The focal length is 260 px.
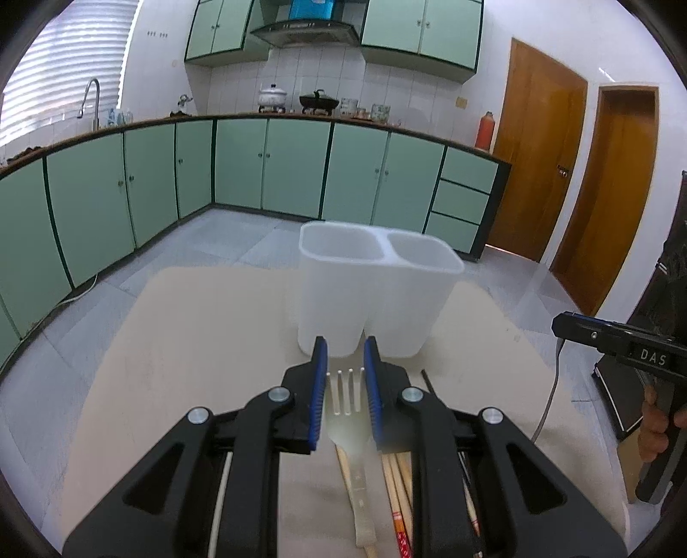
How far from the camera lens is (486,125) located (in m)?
1.524

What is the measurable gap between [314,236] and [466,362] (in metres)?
0.229

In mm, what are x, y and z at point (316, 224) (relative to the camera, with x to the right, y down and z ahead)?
(-27, -54, 247)

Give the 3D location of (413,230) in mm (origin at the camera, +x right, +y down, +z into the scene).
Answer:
(478, -354, 1771)

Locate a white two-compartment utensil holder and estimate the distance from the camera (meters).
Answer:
[378,296], 0.234 meters

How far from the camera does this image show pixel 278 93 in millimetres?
1619

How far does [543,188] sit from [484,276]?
1.204 meters

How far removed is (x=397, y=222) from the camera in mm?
1767

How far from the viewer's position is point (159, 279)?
32.5cm

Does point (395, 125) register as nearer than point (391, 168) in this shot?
No

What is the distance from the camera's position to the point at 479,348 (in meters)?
0.309

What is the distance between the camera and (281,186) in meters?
1.789

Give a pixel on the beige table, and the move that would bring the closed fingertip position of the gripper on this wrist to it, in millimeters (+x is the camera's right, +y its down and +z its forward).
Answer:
(193, 344), offset (-165, 34, 118)

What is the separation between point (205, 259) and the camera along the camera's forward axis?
1.312 m

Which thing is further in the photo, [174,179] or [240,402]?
[174,179]

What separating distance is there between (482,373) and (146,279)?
4.695ft

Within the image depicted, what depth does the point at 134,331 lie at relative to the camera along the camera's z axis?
0.776ft

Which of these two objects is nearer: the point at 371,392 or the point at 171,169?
the point at 371,392

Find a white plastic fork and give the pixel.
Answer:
(346, 412)

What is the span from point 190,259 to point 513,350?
4.866 feet
